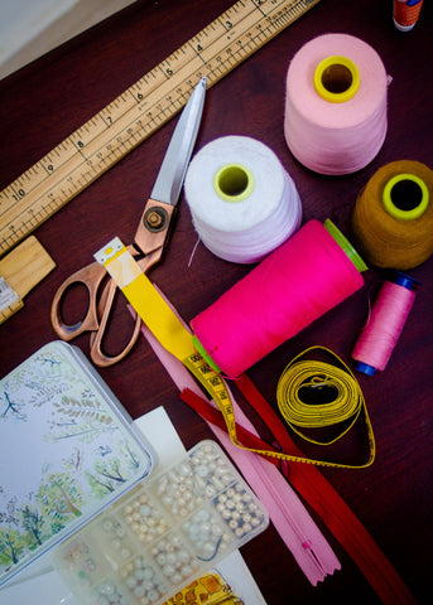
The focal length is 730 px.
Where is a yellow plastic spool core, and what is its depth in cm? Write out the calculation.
Pixel: (336, 78)
Edges: (335, 54), (338, 102)
Apparent size = sqrt((338 - 335)**2 + (102 - 54)**2) = 48 px
Real size ~ 2.9 cm
Depth = focal length * real size / apparent size = 730 * 2.9 / 48 = 44.1 cm
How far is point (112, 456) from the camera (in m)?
0.490
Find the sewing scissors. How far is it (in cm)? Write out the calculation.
Pixel: (142, 240)
Edges: (91, 356), (205, 78)
Apparent size = sqrt((205 - 91)**2 + (356 - 78)**2) = 300 px
Real size ~ 20.6 cm
Depth = focal length * real size / apparent size = 730 * 20.6 / 300 = 50.1 cm
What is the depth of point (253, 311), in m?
0.455
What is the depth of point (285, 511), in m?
0.490
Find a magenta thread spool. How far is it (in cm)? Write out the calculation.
Pixel: (278, 298)
Edges: (203, 356), (349, 243)
Apparent size = sqrt((349 - 203)**2 + (356 - 243)**2) = 185 px
Real size ~ 11.3 cm
Depth = focal length * real size / apparent size = 730 * 11.3 / 185 = 44.6 cm
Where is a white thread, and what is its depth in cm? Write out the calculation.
Pixel: (246, 209)
Edges: (217, 139), (264, 256)
Apparent size = sqrt((264 - 217)**2 + (256 - 139)**2) = 126 px
Real size ~ 7.5 cm
Depth = focal length * real size / apparent size = 730 * 7.5 / 126 = 43.5 cm
